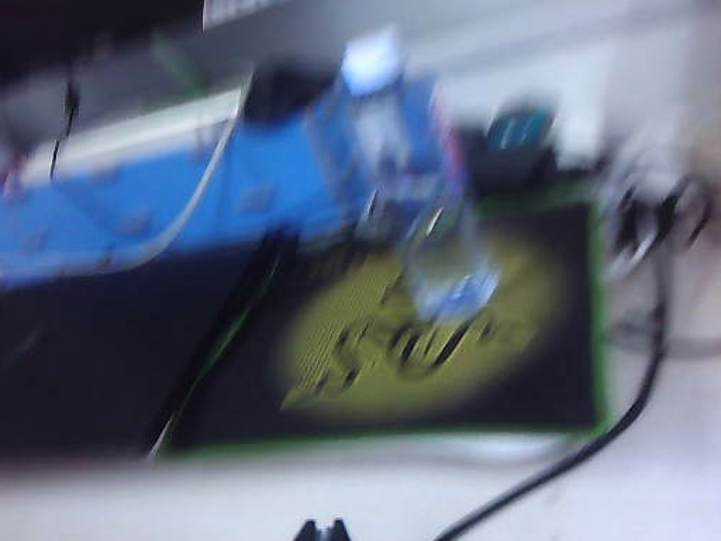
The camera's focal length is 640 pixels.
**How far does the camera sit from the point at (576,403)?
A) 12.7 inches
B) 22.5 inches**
A

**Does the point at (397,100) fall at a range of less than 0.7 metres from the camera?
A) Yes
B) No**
A

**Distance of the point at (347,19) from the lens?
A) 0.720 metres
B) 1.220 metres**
A

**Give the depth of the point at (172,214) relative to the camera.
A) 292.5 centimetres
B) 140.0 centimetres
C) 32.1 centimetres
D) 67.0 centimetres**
D

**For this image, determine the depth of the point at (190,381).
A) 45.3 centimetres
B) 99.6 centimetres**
A

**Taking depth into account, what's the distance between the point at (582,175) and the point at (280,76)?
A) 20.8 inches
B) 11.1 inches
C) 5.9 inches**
B

